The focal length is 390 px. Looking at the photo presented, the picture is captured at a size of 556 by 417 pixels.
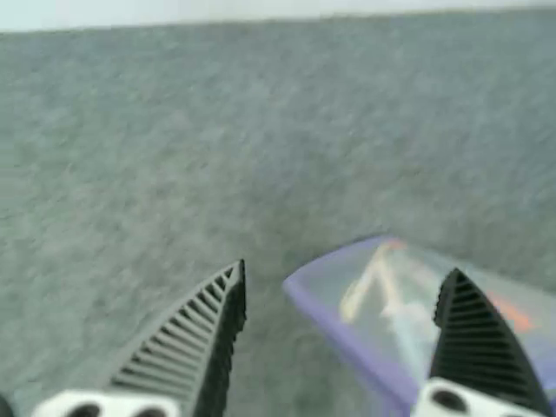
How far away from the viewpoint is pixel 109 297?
0.30 metres

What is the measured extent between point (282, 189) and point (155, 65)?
0.15 m

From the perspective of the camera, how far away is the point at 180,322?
98 millimetres

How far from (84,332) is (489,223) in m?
0.36

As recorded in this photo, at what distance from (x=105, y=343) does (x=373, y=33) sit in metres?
0.37

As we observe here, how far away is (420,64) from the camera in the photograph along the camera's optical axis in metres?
0.40

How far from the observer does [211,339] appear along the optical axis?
0.09 metres

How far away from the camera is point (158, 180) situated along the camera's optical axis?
12.66 inches

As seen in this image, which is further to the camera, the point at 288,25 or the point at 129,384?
the point at 288,25

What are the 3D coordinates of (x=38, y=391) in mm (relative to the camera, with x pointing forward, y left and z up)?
(272, 160, -128)

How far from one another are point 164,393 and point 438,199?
1.129 feet

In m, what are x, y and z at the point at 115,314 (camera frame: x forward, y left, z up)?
(0.295, 0.115, -0.081)

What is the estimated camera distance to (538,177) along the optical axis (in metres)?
0.40

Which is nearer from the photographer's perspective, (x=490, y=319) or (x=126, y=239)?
(x=490, y=319)

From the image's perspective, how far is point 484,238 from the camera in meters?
0.37

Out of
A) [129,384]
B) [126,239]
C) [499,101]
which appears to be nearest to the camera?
[129,384]

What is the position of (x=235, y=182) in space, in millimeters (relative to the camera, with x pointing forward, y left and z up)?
(334, 30, 19)

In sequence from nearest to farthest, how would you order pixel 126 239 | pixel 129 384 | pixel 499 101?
1. pixel 129 384
2. pixel 126 239
3. pixel 499 101

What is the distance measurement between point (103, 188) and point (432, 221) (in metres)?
0.28

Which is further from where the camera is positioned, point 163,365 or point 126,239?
point 126,239

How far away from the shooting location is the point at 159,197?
1.045 ft

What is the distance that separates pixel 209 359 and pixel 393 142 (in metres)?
0.33

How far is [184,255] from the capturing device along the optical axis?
313mm
